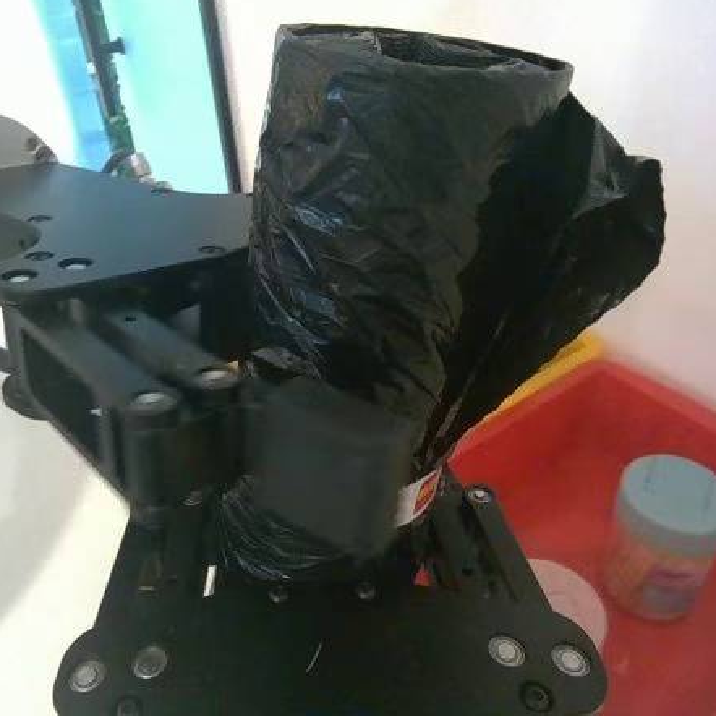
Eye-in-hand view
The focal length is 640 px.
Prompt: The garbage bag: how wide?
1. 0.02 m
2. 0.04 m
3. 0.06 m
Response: 3. 0.06 m

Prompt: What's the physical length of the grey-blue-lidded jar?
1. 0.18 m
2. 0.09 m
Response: 2. 0.09 m

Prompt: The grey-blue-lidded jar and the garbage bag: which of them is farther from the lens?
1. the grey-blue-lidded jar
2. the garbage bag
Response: 1. the grey-blue-lidded jar

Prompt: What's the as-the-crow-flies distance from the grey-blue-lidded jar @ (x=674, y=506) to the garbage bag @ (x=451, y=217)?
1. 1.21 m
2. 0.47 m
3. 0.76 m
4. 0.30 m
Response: 4. 0.30 m

